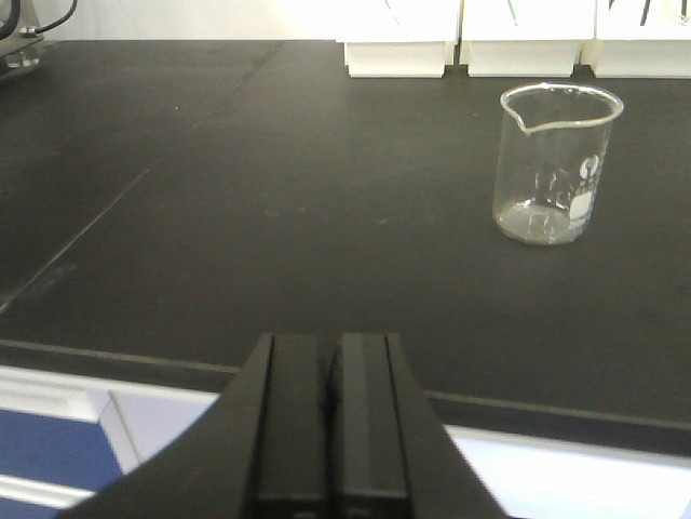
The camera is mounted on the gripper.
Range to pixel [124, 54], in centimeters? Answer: 93.1
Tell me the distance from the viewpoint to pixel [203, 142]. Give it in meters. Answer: 0.583
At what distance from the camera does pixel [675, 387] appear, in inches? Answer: 10.6
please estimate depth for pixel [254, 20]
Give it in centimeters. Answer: 92.6
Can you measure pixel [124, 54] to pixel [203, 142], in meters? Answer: 0.463
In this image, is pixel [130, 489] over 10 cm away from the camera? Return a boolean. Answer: false
